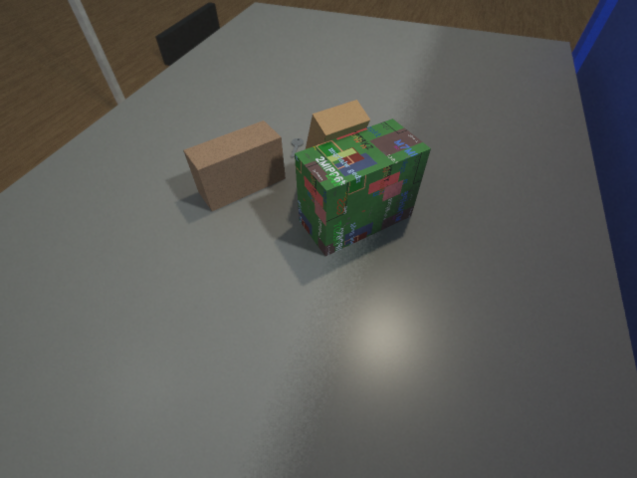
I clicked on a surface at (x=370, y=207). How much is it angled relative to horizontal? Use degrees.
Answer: roughly 90 deg
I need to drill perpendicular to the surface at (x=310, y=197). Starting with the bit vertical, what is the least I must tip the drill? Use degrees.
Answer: roughly 90 deg
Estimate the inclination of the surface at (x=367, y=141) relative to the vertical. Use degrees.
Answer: roughly 90 deg
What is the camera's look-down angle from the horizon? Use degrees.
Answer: roughly 51 deg
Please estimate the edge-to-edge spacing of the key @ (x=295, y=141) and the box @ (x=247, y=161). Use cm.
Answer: roughly 3.4 centimetres
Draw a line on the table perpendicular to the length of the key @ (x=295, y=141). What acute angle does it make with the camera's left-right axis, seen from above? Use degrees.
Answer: roughly 3 deg
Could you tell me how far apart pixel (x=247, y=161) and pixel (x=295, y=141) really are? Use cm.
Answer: roughly 14.3 centimetres
